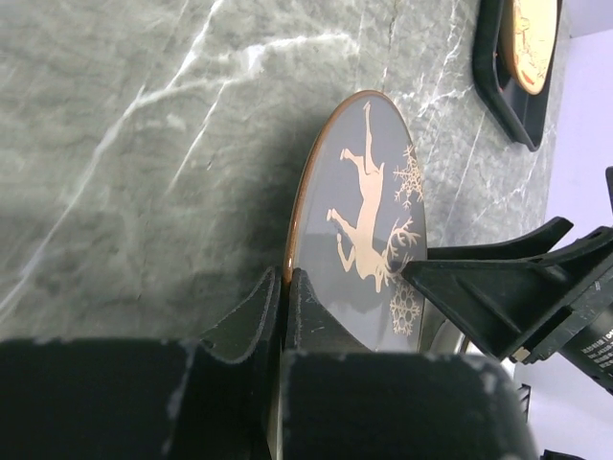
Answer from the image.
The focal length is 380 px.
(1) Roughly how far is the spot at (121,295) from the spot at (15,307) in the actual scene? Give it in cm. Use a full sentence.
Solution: The distance separating the spot at (121,295) and the spot at (15,307) is roughly 3.4 centimeters.
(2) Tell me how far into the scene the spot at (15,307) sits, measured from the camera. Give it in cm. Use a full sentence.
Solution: The distance between the camera and the spot at (15,307) comes out to 12.4 centimeters.
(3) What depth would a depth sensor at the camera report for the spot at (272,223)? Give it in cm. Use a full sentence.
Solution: In camera coordinates, the spot at (272,223) has a depth of 20.4 centimeters.
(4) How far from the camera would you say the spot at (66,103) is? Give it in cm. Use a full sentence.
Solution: From the viewpoint of this photo, the spot at (66,103) is 12.9 centimeters away.
